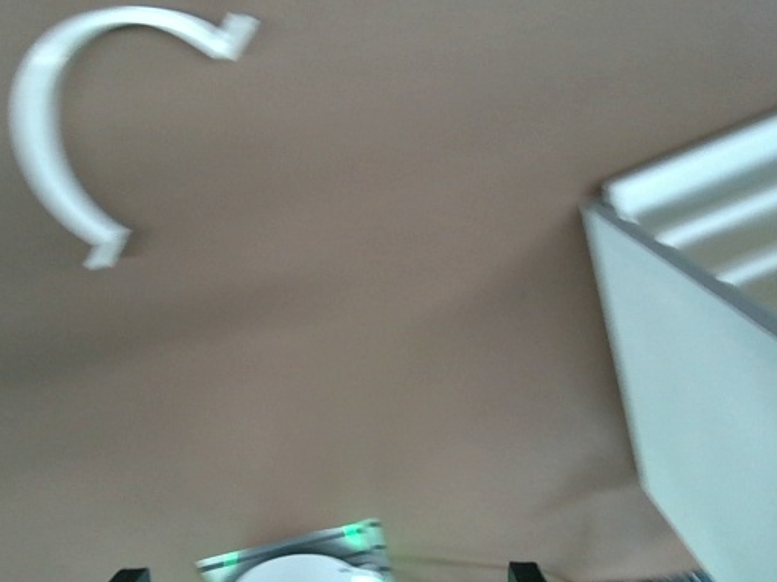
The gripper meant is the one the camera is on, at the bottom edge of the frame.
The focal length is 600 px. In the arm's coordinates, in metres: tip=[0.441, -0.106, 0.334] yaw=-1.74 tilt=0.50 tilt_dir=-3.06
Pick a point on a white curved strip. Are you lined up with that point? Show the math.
White curved strip: at (36, 140)
Where the gripper would land: (293, 193)
Offset right in the picture ~ -0.164 m
Offset up in the picture ~ 0.050 m
Picture right, in the arm's axes = (cos(yaw), sin(yaw)) = (cos(-1.74), sin(-1.74)) = (-0.168, -0.986)
Picture up, in the arm's axes = (-sin(yaw), cos(yaw)) = (0.986, -0.168)
Move = offset right * picture right + offset up * picture up = -0.164 * (-0.168, -0.986) + 0.050 * (0.986, -0.168) = (0.077, 0.153) m
Goal = tip + move = (0.441, -0.106) + (0.077, 0.153) = (0.518, 0.047) m
Length of the move = sqrt(0.077**2 + 0.153**2) = 0.171 m
Lined up (within 0.02 m)? 0.171 >= 0.02, so no
